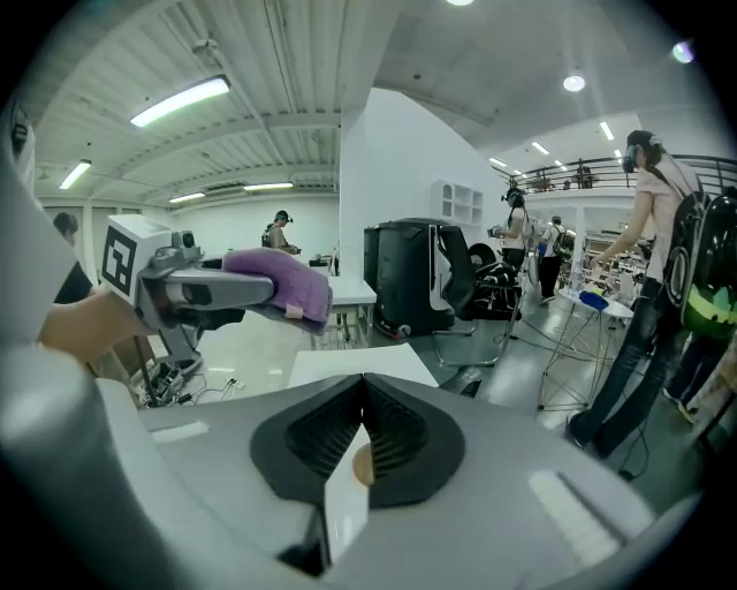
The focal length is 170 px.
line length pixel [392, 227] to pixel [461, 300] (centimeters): 78.3
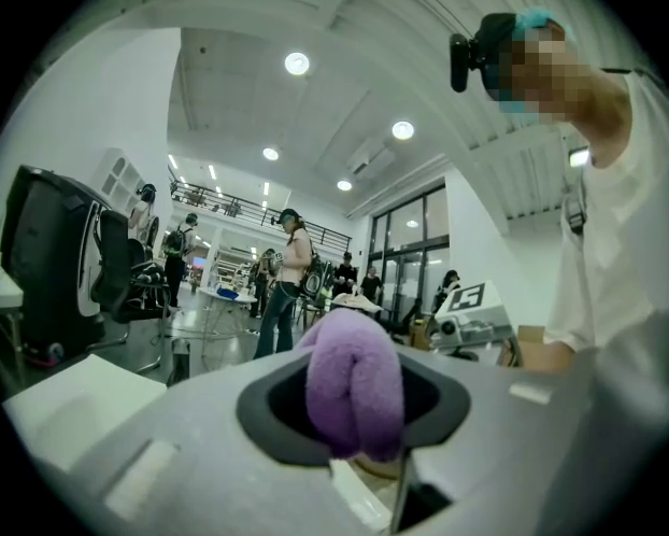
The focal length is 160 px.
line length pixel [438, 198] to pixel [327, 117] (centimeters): 411.8
